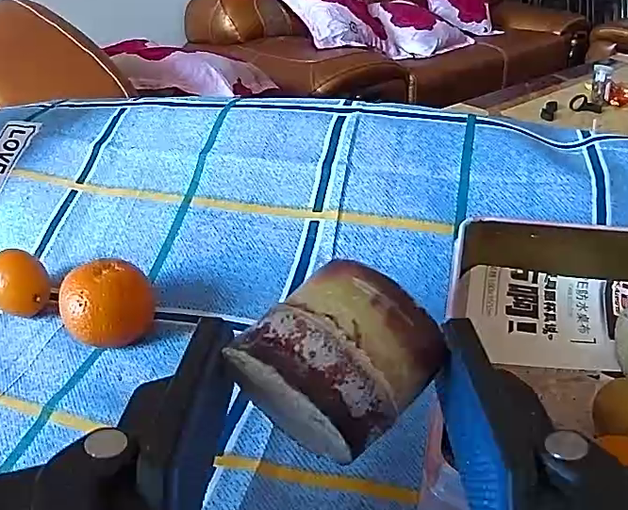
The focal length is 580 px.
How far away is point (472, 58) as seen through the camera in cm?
235.3

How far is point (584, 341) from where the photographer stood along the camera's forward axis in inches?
9.68

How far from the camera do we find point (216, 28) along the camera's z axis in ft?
7.391

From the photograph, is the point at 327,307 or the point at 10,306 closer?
the point at 327,307

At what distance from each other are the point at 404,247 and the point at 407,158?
56 mm

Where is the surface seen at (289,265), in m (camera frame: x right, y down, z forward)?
(-0.013, 0.006, 0.305)

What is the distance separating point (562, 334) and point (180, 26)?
8.175 feet

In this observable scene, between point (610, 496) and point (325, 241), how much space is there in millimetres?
252

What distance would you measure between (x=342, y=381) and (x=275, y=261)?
210 millimetres

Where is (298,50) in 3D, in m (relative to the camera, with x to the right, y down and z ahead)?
(-0.060, -0.753, 2.049)

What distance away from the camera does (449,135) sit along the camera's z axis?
1.080ft

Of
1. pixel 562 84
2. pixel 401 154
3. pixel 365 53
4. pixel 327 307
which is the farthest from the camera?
pixel 365 53

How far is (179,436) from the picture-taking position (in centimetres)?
8.1

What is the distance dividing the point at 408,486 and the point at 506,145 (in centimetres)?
20.7

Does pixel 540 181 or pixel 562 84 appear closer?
pixel 540 181

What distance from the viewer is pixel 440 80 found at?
2.165m

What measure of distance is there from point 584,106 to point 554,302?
1.492 m

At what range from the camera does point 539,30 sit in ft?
9.424

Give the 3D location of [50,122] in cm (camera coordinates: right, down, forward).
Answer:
(-19.3, -9.2, 38.3)

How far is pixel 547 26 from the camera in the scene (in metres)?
2.896

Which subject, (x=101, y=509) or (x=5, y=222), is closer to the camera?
(x=101, y=509)

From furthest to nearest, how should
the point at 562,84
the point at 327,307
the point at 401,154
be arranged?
1. the point at 562,84
2. the point at 401,154
3. the point at 327,307

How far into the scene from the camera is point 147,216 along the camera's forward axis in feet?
1.082
